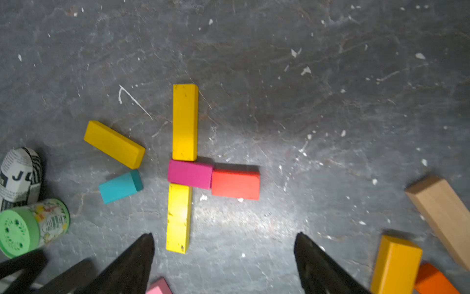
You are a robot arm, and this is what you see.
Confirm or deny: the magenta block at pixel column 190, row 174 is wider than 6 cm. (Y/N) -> N
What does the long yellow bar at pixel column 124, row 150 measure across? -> 3.4 cm
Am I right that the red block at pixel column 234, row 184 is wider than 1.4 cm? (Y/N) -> Y
